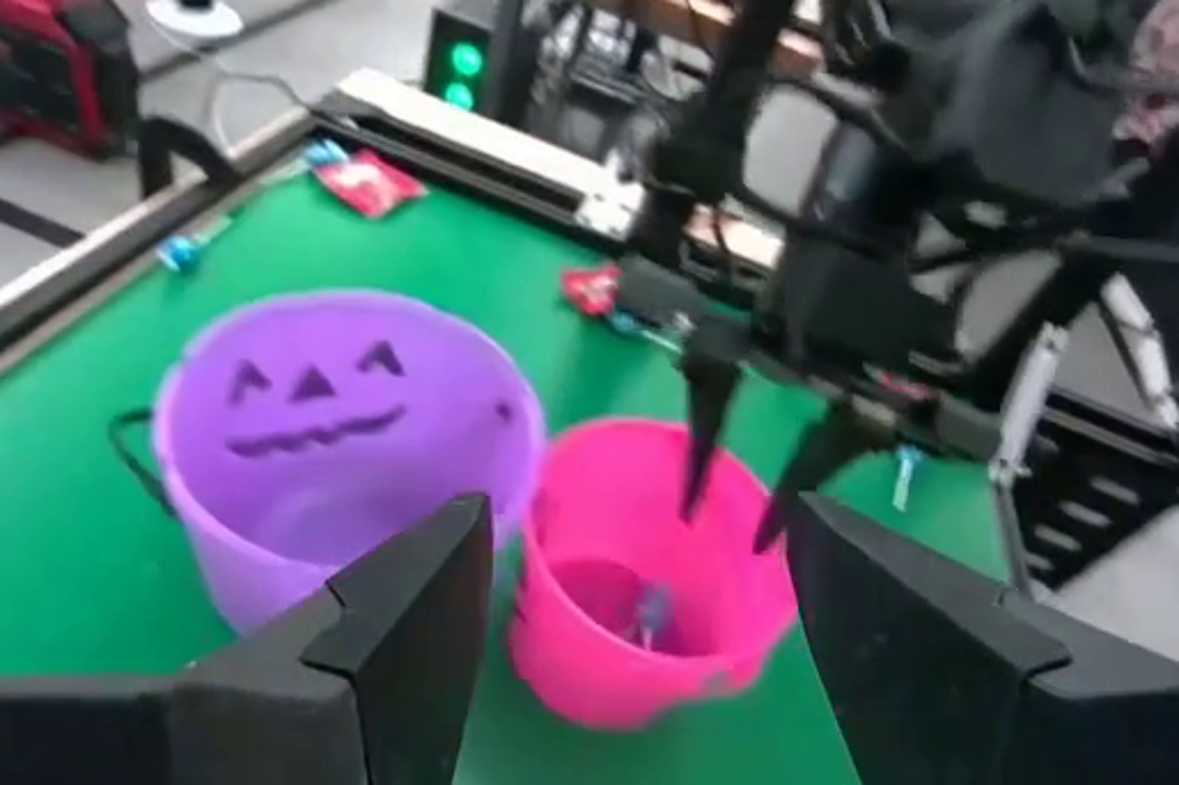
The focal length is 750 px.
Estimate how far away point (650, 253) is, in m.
0.74
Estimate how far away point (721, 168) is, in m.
0.66
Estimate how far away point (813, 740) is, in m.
0.45
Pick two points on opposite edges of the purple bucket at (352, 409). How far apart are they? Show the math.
True size: about 17.5 cm
Edges: (167, 496), (522, 377)
Size in the image = sqrt((522 - 167)^2 + (496 - 377)^2) = 374 px
